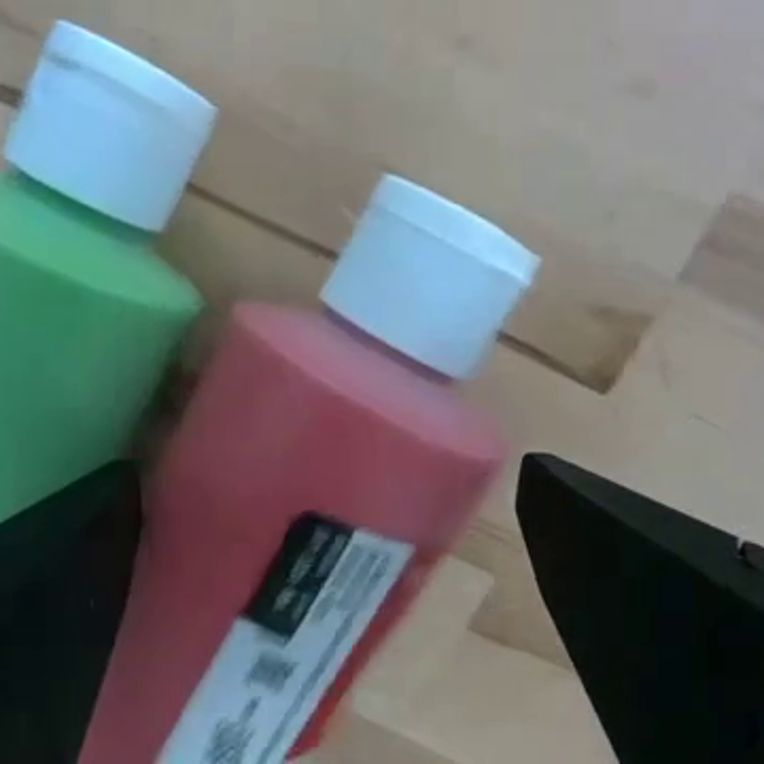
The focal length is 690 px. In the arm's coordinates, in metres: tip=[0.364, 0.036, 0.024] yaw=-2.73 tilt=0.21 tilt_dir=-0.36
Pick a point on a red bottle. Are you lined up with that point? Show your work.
Red bottle: at (323, 474)
Spot straight below the gripper: (347, 491)
Gap right in the picture ~ -0.002 m
Gap up in the picture ~ 0.007 m
Picture right, in the arm's axes = (cos(yaw), sin(yaw)) = (cos(-2.73), sin(-2.73)) = (-0.916, -0.400)
Picture up, in the arm's axes = (-sin(yaw), cos(yaw)) = (0.400, -0.916)
Move = gap right * picture right + gap up * picture up = -0.002 * (-0.916, -0.400) + 0.007 * (0.400, -0.916) = (0.005, -0.006) m
Target = tip + move = (0.364, 0.036) + (0.005, -0.006) = (0.369, 0.030) m
Distance to move = sqrt(0.005**2 + (-0.006)**2) = 0.008 m
Lined up (within 0.02 m)? 0.008 < 0.02, so yes
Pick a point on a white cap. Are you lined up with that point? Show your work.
White cap: at (111, 126)
Spot straight below the gripper: (347, 491)
Gap right in the picture ~ -0.035 m
Gap up in the picture ~ 0.055 m
Picture right, in the arm's axes = (cos(yaw), sin(yaw)) = (cos(-2.73), sin(-2.73)) = (-0.916, -0.400)
Picture up, in the arm's axes = (-sin(yaw), cos(yaw)) = (0.400, -0.916)
Move = gap right * picture right + gap up * picture up = -0.035 * (-0.916, -0.400) + 0.055 * (0.400, -0.916) = (0.054, -0.036) m
Target = tip + move = (0.364, 0.036) + (0.054, -0.036) = (0.418, 0.000) m
Distance to move = sqrt(0.054**2 + (-0.036)**2) = 0.065 m
Lined up (within 0.02 m)? 0.065 >= 0.02, so no
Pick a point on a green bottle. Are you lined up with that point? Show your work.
Green bottle: at (26, 310)
Spot straight below the gripper: (347, 491)
Gap right in the picture ~ -0.044 m
Gap up in the picture ~ 0.029 m
Picture right, in the arm's axes = (cos(yaw), sin(yaw)) = (cos(-2.73), sin(-2.73)) = (-0.916, -0.400)
Picture up, in the arm's axes = (-sin(yaw), cos(yaw)) = (0.400, -0.916)
Move = gap right * picture right + gap up * picture up = -0.044 * (-0.916, -0.400) + 0.029 * (0.400, -0.916) = (0.052, -0.009) m
Target = tip + move = (0.364, 0.036) + (0.052, -0.009) = (0.416, 0.027) m
Distance to move = sqrt(0.052**2 + (-0.009)**2) = 0.053 m
Lined up (within 0.02 m)? 0.053 >= 0.02, so no
